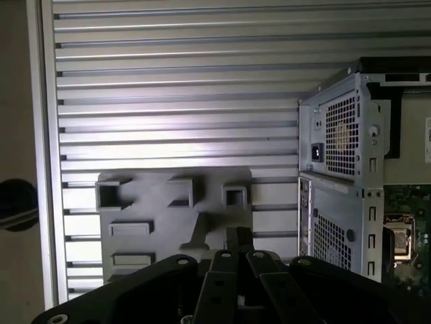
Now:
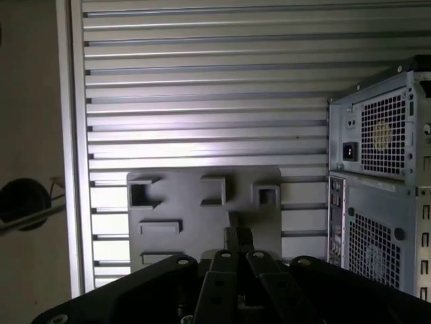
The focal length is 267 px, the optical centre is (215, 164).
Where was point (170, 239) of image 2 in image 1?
[141, 240]
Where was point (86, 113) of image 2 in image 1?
[58, 114]
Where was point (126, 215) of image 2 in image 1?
[98, 216]
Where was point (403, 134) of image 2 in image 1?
[357, 136]
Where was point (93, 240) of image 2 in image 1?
[65, 241]
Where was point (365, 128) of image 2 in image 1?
[328, 129]
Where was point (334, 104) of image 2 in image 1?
[303, 105]
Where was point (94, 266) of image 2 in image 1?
[67, 267]
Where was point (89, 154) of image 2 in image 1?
[61, 156]
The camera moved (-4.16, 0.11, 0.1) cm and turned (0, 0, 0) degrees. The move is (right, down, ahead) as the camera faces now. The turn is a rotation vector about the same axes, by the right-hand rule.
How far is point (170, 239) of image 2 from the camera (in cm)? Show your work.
Match in image 1: (141, 240)
Lens distortion: small
Corrected for the turn = (141, 240) rotated by (0, 0, 0) degrees = (141, 240)
Parallax in x = 141 - 170 = -29 px
Pixels from centre = 141 - 215 = -74 px
Depth = (focal length * move right - pixels from centre * move ahead) / parallax = (267 * (-4.16) - (-74) * 0.1) / (-29) = (-1110.72 - (-7.4)) / (-29) = -1103.32 / (-29) = 38.0 cm
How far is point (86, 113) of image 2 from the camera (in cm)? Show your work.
Match in image 1: (58, 114)
Lens distortion: small
Corrected for the turn = (58, 114) rotated by (0, 0, 0) degrees = (58, 114)
Parallax in x = 58 - 86 = -28 px
Pixels from centre = 58 - 215 = -157 px
Depth = (focal length * move right - pixels from centre * move ahead) / parallax = (267 * (-4.16) - (-157) * 0.1) / (-28) = (-1110.72 - (-15.7)) / (-28) = -1095.02 / (-28) = 39.1 cm
